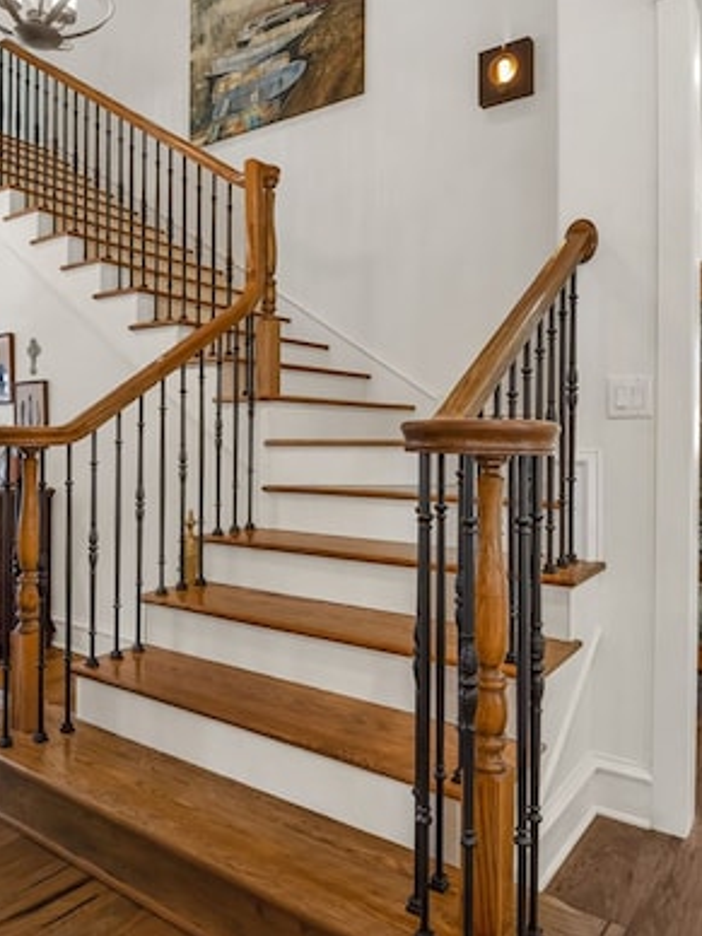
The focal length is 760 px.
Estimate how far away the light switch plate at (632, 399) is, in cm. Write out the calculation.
Endpoints: (606, 396), (651, 396)
Actual size ≈ 13.0 cm
Apparent size = 651 − 606 = 45 px
Distance from the camera = focal length × actual size / apparent size = 760 × 13.0 / 45 = 219.6 cm
